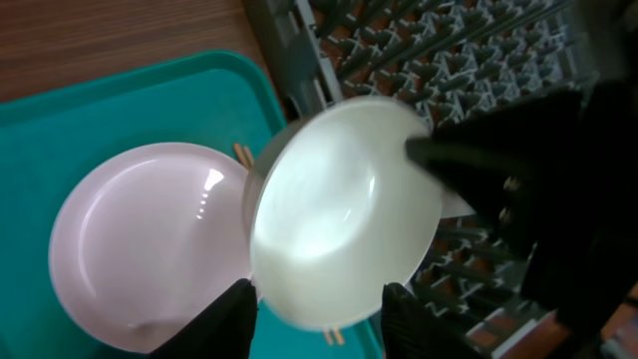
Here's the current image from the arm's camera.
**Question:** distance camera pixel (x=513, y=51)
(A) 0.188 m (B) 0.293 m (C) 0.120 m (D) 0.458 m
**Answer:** (D)

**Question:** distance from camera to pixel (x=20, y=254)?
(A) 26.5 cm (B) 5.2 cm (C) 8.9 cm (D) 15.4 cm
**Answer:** (A)

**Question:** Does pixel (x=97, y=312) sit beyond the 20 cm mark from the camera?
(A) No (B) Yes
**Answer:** (B)

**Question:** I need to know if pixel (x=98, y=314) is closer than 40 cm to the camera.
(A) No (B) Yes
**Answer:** (B)

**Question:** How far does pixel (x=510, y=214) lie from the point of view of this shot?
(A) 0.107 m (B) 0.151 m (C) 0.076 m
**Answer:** (B)

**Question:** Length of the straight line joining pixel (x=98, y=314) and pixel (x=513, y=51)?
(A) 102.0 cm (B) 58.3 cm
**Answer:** (B)

